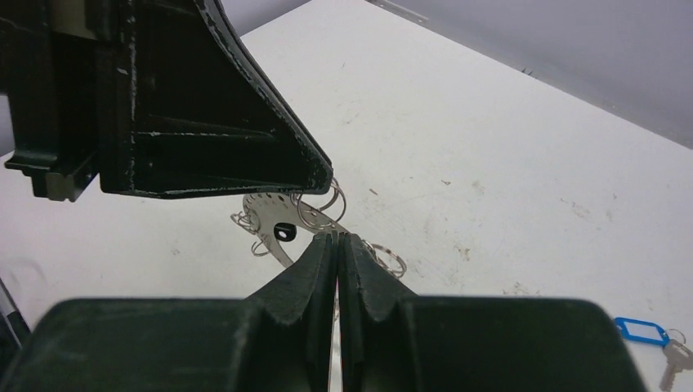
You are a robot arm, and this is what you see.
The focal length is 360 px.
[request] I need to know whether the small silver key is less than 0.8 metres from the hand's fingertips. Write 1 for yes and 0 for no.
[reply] 1
